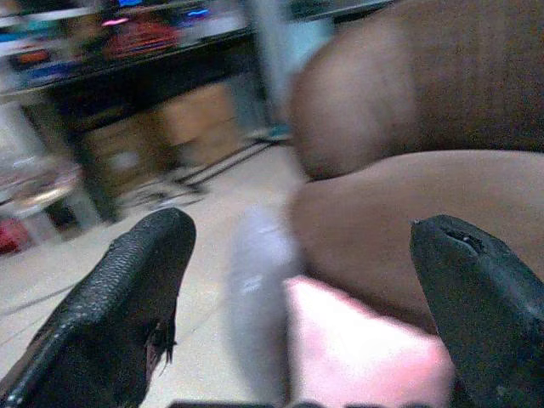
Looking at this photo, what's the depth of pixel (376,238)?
~57.6 cm.
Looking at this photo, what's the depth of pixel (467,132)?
~81.5 cm.
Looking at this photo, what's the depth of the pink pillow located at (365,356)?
~47.7 cm.
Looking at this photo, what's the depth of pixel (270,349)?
~67.4 cm.
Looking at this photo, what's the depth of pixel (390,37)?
~84.1 cm.
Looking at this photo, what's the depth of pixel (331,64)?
~82.0 cm.
